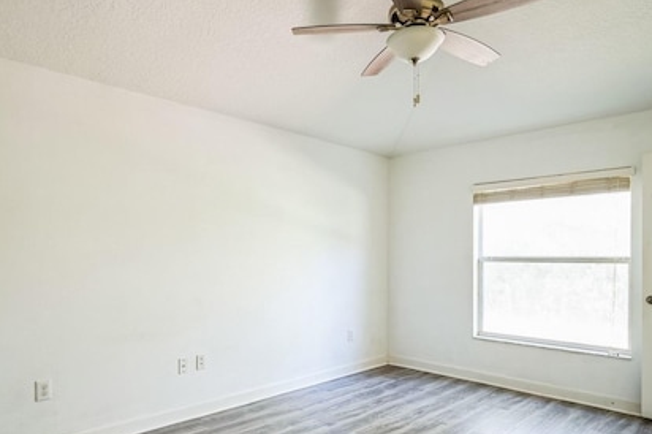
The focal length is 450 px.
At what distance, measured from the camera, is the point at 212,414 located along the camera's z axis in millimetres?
3489

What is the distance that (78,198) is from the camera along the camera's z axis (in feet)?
9.83

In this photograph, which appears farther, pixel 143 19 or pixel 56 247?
pixel 56 247

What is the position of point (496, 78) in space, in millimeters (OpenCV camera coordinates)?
(1143, -921, 3221)

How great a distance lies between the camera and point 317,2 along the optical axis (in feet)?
7.45

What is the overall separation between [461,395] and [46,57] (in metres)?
4.18

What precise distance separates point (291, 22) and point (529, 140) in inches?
117

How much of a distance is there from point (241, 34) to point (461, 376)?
3921 millimetres

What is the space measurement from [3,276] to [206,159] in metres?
1.71

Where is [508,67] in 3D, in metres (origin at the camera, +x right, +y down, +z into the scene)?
(1.16, -0.94, 3.05)

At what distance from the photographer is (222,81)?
3.20 m

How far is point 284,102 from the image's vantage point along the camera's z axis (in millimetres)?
3638

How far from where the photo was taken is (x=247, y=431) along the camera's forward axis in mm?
3145

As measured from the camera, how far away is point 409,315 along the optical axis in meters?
5.21

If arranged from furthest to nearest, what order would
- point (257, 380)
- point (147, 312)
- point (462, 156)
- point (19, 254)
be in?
1. point (462, 156)
2. point (257, 380)
3. point (147, 312)
4. point (19, 254)

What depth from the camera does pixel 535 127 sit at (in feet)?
14.4

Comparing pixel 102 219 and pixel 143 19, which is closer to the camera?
pixel 143 19

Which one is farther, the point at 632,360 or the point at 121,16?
the point at 632,360

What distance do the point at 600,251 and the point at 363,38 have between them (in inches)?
116

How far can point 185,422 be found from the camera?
331 cm

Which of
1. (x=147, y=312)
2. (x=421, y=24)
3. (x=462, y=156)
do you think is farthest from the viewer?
(x=462, y=156)

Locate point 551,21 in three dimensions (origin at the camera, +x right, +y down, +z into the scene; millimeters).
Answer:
(1157, -995, 2500)

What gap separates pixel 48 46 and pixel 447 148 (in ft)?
12.5
